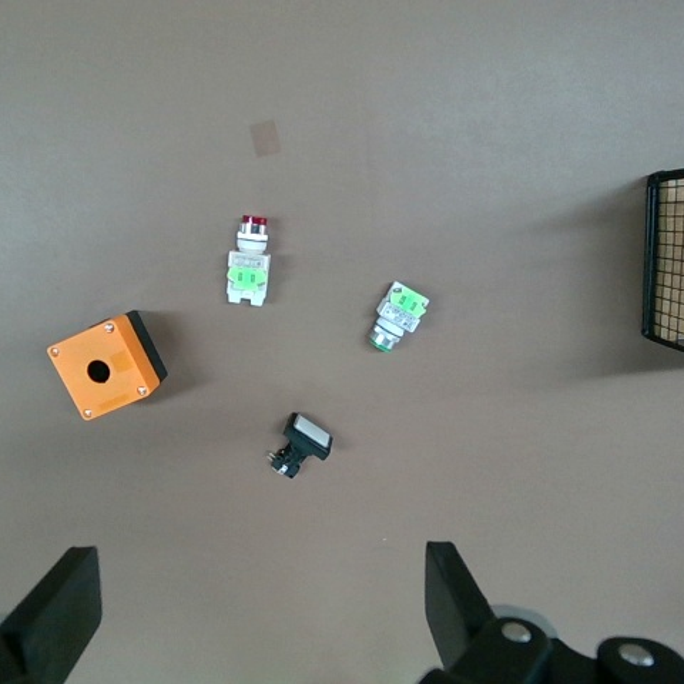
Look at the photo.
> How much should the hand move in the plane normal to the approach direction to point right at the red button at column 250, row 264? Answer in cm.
3.8 left, 10.9 up
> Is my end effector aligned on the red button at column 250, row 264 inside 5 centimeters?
No.
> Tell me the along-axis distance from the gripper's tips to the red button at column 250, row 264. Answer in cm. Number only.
36.1
